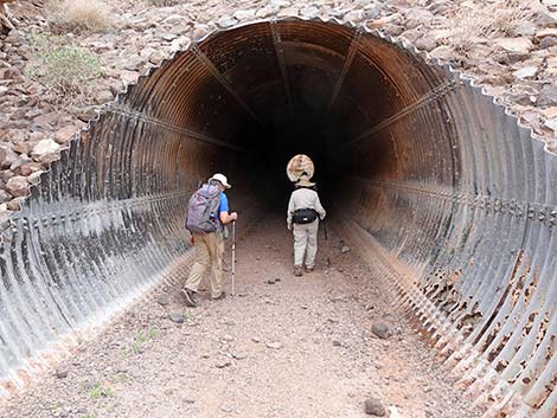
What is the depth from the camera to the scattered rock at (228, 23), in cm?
725.0
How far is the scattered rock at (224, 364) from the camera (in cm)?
497.7
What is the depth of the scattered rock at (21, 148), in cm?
810.9
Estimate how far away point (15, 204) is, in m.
7.03
